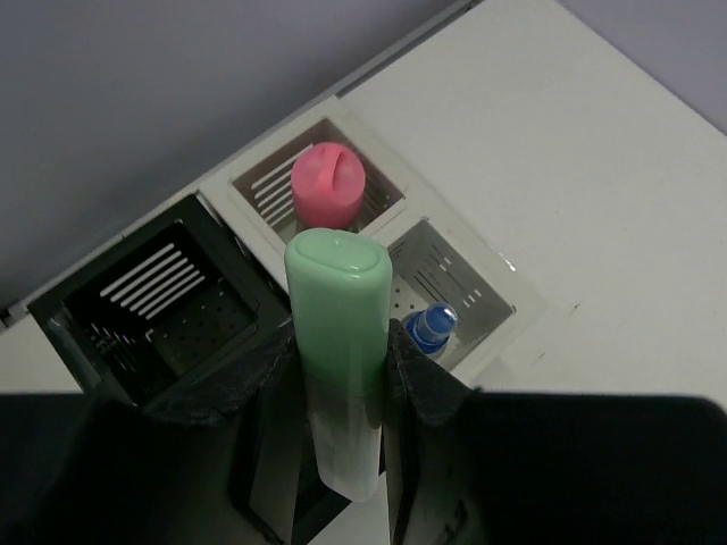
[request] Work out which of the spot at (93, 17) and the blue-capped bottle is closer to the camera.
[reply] the blue-capped bottle
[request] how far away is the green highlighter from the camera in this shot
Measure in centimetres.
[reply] 10.7 centimeters
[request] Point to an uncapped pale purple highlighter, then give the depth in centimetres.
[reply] not in the image
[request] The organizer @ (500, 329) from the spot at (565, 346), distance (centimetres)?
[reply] 16.7 centimeters
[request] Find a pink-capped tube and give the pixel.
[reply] (329, 186)
